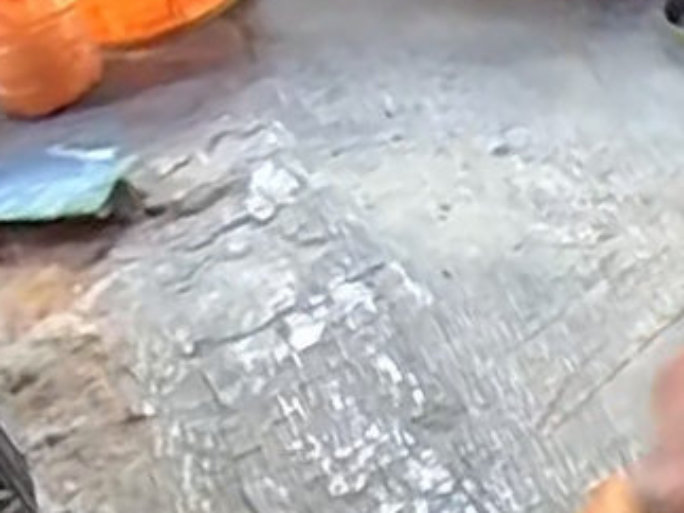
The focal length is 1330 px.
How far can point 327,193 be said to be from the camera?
0.822 metres

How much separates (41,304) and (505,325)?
278 millimetres

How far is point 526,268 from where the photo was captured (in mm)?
763

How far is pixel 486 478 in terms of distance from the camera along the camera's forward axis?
0.634m

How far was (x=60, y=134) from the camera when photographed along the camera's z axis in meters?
0.911

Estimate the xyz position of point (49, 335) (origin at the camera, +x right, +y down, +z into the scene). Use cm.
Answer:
(-16.8, 4.6, 77.5)

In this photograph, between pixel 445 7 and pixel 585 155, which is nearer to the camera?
pixel 585 155

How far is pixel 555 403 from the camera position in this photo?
26.46 inches

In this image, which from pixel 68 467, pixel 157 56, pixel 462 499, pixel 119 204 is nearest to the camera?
pixel 462 499

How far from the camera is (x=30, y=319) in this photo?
2.613ft

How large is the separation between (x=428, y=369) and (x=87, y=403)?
18.7cm

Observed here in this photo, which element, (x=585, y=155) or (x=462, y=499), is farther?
(x=585, y=155)

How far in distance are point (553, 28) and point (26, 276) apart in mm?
455

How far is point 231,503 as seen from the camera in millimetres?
646

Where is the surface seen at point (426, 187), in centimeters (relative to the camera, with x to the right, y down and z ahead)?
(5.3, -4.3, 82.7)

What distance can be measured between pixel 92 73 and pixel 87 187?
14.1cm

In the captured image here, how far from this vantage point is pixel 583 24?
1.034 metres

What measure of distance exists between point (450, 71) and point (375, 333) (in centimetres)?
30.1

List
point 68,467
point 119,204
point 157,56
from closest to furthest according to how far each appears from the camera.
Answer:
1. point 68,467
2. point 119,204
3. point 157,56

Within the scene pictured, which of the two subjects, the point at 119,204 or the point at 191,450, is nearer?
the point at 191,450

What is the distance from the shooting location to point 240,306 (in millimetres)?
760

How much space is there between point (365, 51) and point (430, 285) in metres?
0.268

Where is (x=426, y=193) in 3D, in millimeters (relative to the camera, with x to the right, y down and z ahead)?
(52, -39, 821)
